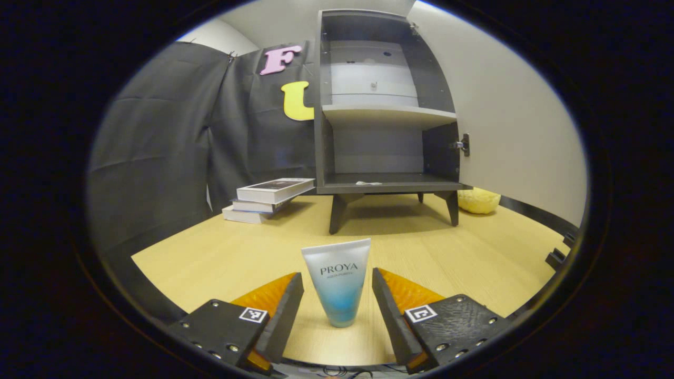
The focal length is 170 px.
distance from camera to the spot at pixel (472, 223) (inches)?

Somewhere near 15.8 inches.

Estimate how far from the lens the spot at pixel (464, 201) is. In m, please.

It's about 0.471 metres away.

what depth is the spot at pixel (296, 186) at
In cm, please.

Roughly 61.4 centimetres from the viewpoint.

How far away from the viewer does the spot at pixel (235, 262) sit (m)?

Depth: 0.298 metres.

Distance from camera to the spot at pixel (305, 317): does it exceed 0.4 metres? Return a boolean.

False

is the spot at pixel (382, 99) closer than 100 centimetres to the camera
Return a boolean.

True

